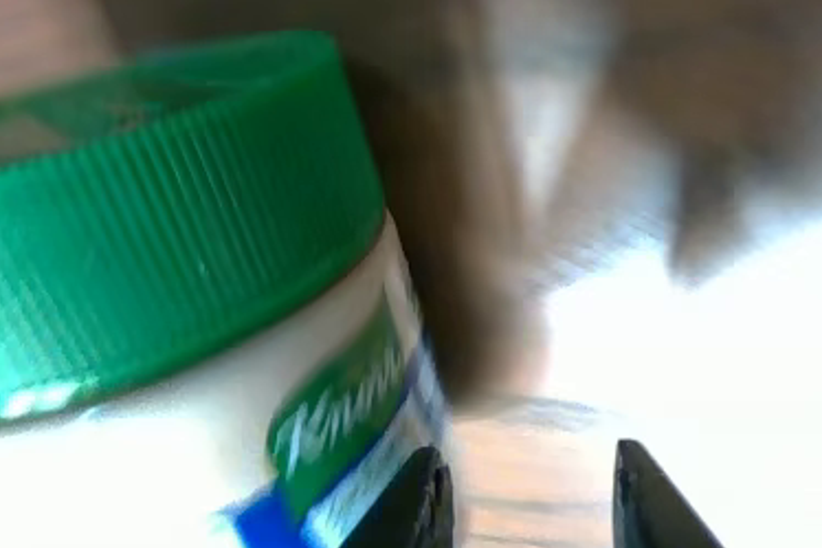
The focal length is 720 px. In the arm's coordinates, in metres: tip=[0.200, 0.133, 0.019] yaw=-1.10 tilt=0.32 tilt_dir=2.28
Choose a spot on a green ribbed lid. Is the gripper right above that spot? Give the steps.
Green ribbed lid: pixel (80, 232)
Spot straight below the gripper: (578, 355)
Gap right in the image ≈ -0.043 m
Gap up in the image ≈ 0.042 m
Image right, in the arm's axes = (cos(yaw), sin(yaw)) = (cos(-1.10), sin(-1.10)) = (0.454, -0.891)
Image up, in the arm's axes = (-sin(yaw), cos(yaw)) = (0.891, 0.454)
Move = gap right · image right + gap up · image up = -0.043 · (0.454, -0.891) + 0.042 · (0.891, 0.454) = (0.018, 0.057) m
Goal = tip + move = (0.200, 0.133) + (0.018, 0.057) = (0.218, 0.190) m
Length of the move = √(0.018² + 0.057²) = 0.060 m
Lined up (within 0.02 m)? 0.060 ≥ 0.02, so no
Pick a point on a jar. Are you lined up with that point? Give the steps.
Jar: pixel (124, 353)
Spot straight below the gripper: (578, 355)
Gap right in the image ≈ -0.039 m
Gap up in the image ≈ 0.029 m
Image right, in the arm's axes = (cos(yaw), sin(yaw)) = (cos(-1.10), sin(-1.10)) = (0.454, -0.891)
Image up, in the arm's axes = (-sin(yaw), cos(yaw)) = (0.891, 0.454)
Move = gap right · image right + gap up · image up = -0.039 · (0.454, -0.891) + 0.029 · (0.891, 0.454) = (0.008, 0.048) m
Goal = tip + move = (0.200, 0.133) + (0.008, 0.048) = (0.208, 0.181) m
Length of the move = √(0.008² + 0.048²) = 0.049 m
Lined up (within 0.02 m)? 0.049 ≥ 0.02, so no
